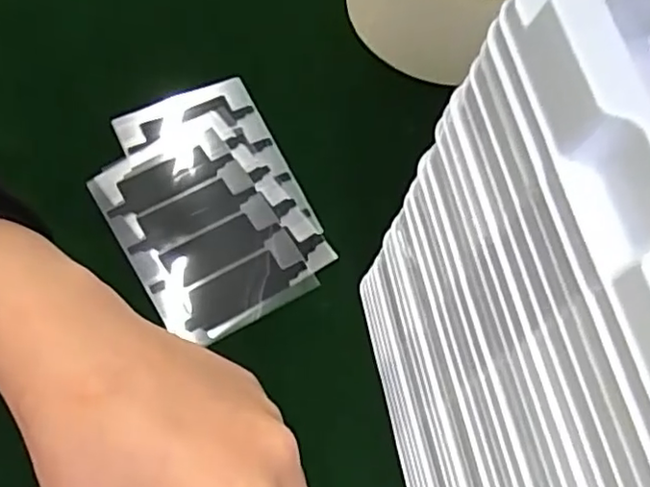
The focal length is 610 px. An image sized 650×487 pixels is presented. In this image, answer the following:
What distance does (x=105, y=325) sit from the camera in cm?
17.9

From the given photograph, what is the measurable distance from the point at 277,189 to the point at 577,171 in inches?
6.65

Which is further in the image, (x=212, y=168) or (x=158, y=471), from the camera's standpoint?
(x=212, y=168)

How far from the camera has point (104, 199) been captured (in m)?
0.266

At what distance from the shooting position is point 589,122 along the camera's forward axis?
11.8cm

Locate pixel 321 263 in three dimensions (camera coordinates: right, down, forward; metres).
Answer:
(-0.003, 0.009, 0.266)

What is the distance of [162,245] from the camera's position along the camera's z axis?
0.257 meters

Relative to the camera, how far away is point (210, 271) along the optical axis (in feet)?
0.833

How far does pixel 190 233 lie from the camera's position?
0.261 meters

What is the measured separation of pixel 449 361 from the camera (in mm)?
178

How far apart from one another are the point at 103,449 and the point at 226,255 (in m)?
0.114

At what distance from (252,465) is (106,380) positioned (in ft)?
0.158

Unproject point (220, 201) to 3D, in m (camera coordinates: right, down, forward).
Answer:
(-0.047, -0.018, 0.271)

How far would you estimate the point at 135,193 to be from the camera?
0.884ft

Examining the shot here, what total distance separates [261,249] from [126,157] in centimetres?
7.7

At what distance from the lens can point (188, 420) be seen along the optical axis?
0.168 m

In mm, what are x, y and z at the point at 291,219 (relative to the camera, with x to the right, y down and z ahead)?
(-16, -10, 271)

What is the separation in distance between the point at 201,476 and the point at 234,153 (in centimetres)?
16.5

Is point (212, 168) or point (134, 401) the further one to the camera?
point (212, 168)
